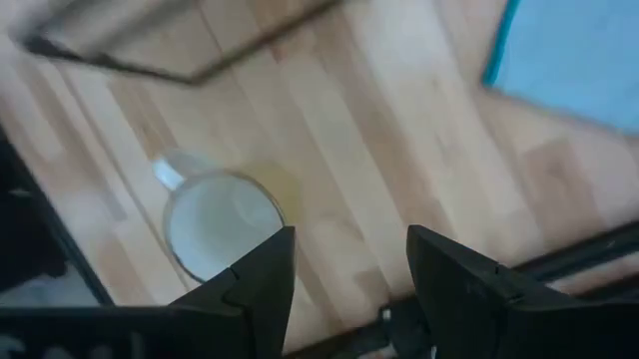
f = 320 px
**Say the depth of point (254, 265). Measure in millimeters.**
75

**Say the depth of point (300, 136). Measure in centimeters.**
33.6

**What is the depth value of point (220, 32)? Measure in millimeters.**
325

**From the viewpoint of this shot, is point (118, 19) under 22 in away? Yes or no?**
Yes

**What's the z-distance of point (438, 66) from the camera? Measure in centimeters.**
30.9

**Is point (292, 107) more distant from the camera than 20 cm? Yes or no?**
Yes

